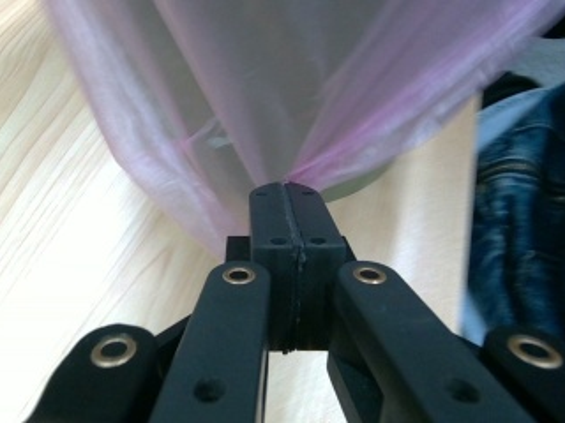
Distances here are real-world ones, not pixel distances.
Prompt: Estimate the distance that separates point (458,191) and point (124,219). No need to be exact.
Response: Around 16 cm, point to point.

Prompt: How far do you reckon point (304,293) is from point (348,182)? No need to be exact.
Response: Somewhere around 12 cm.

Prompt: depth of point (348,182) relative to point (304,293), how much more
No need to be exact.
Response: 11 cm.

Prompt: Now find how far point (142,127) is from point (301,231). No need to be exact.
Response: approx 14 cm

